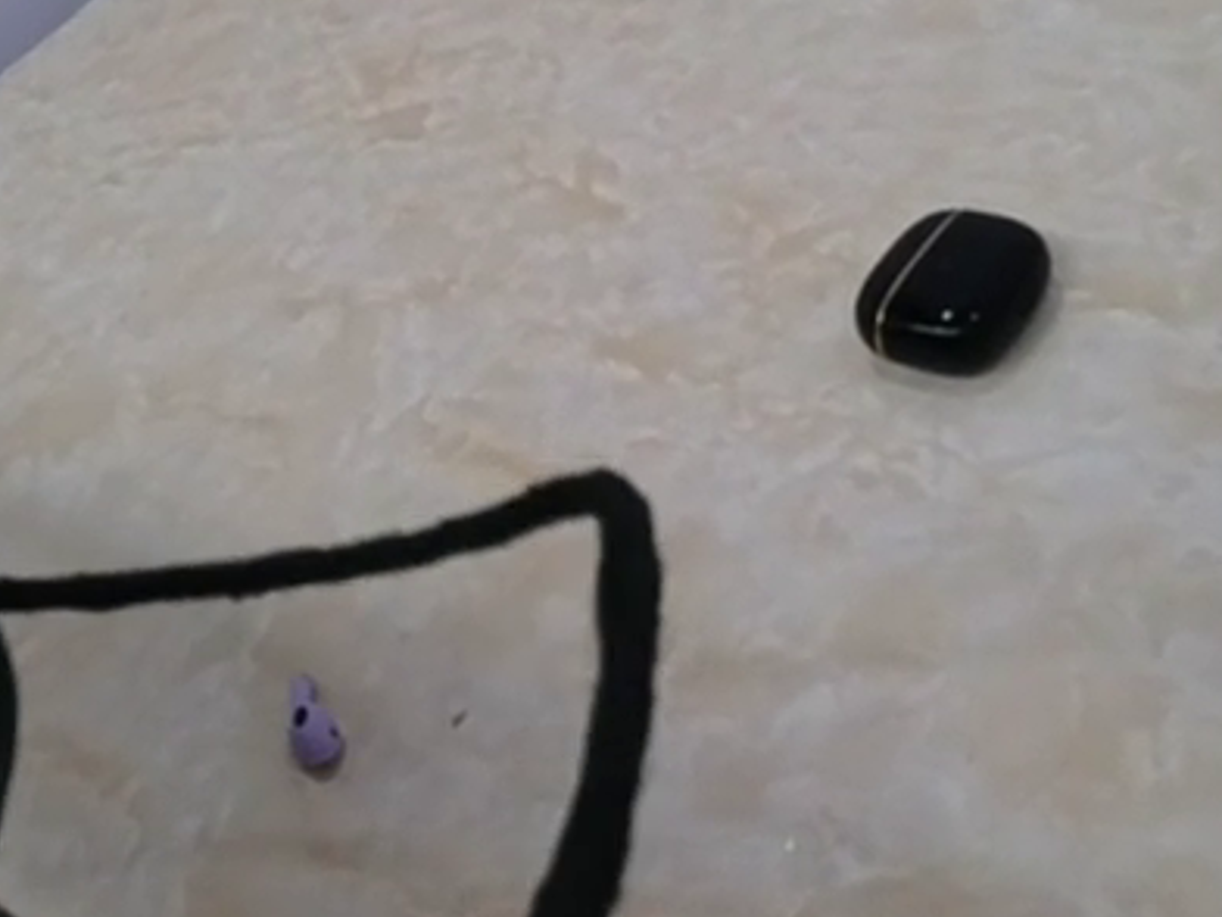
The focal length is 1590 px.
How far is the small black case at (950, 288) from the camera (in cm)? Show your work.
Real size ≈ 4.3 cm
Endpoints: (886, 256), (1025, 326)
Size in the image = sqrt((1025 - 886)^2 + (326 - 256)^2) = 156 px
Depth = focal length * real size / size in the image = 1590 * 4.3 / 156 = 43.8 cm
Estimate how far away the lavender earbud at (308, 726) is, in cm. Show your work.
Real size ≈ 2.4 cm
Endpoints: (291, 692), (331, 772)
Size in the image = sqrt((331 - 291)^2 + (772 - 692)^2) = 89 px
Depth = focal length * real size / size in the image = 1590 * 2.4 / 89 = 42.9 cm
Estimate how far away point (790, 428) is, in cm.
43.1
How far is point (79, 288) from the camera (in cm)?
62.3
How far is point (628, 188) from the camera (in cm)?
53.5
